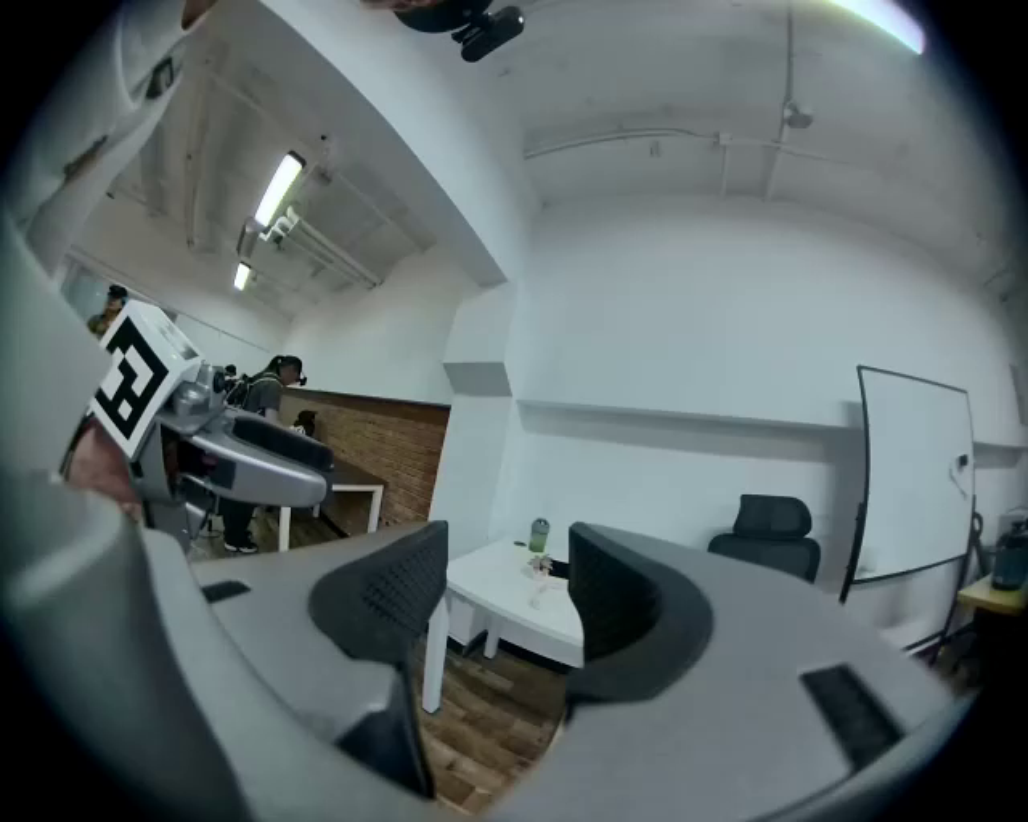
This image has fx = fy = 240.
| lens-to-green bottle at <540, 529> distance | 1.006 m |
